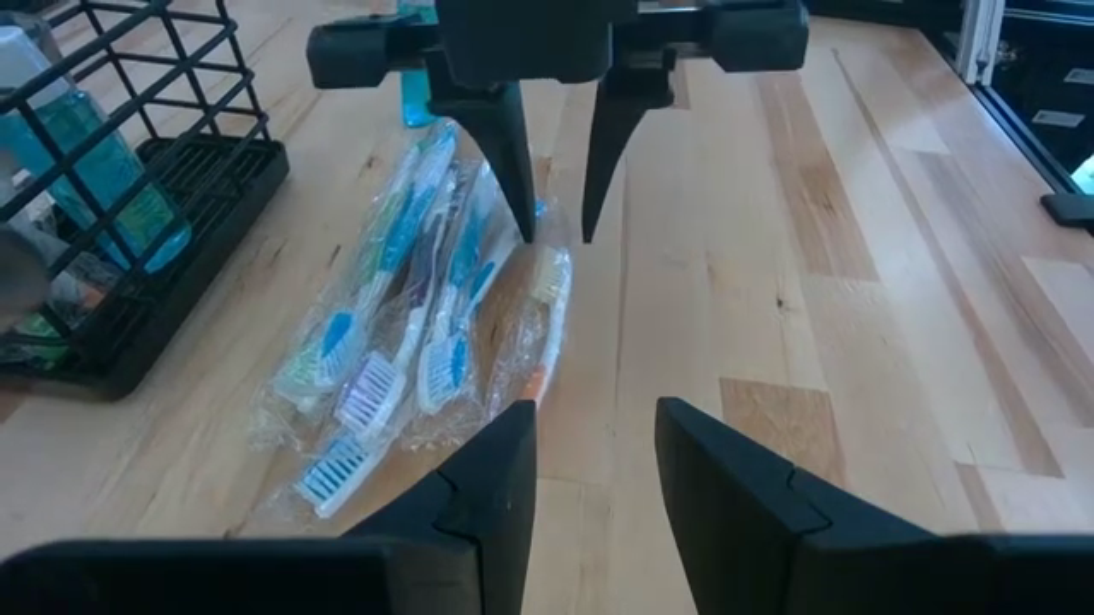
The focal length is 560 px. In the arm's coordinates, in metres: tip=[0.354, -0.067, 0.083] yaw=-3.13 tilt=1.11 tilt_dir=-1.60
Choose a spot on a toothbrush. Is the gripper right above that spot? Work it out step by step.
Toothbrush: at (373, 395)
Going straight down, the gripper lands at: (559, 573)
Error right in the image ≈ -0.064 m
Error up in the image ≈ 0.045 m
Image right, in the arm's axes = (cos(yaw), sin(yaw)) = (cos(-3.13), sin(-3.13)) = (-1.000, -0.012)
Image up, in the arm's axes = (-sin(yaw), cos(yaw)) = (0.012, -1.000)
Move = error right · image right + error up · image up = -0.064 · (-1.000, -0.012) + 0.045 · (0.012, -1.000) = (0.065, -0.044) m
New position = tip + move = (0.354, -0.067) + (0.065, -0.044) = (0.419, -0.111) m
Length of the move = √(0.065² + (-0.044)²) = 0.078 m
Lined up (within 0.02 m)? 0.078 ≥ 0.02, so no
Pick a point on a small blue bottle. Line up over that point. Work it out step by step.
Small blue bottle: at (70, 113)
Going straight down, the gripper lands at: (559, 573)
Error right in the image ≈ -0.173 m
Error up in the image ≈ 0.114 m
Image right, in the arm's axes = (cos(yaw), sin(yaw)) = (cos(-3.13), sin(-3.13)) = (-1.000, -0.012)
Image up, in the arm's axes = (-sin(yaw), cos(yaw)) = (0.012, -1.000)
Move = error right · image right + error up · image up = -0.173 · (-1.000, -0.012) + 0.114 · (0.012, -1.000) = (0.174, -0.112) m
New position = tip + move = (0.354, -0.067) + (0.174, -0.112) = (0.528, -0.179) m
Length of the move = √(0.174² + (-0.112)²) = 0.207 m
Already lined up (within 0.02 m)? 0.207 ≥ 0.02, so no
